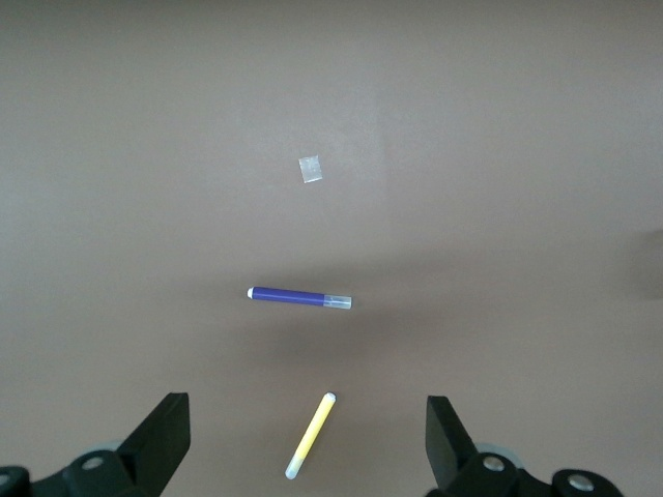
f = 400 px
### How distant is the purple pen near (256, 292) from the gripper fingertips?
approximately 14.2 inches

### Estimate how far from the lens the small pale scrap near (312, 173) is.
approximately 19.6 inches

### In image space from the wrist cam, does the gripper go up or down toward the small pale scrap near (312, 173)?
up

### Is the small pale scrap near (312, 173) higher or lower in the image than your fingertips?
higher

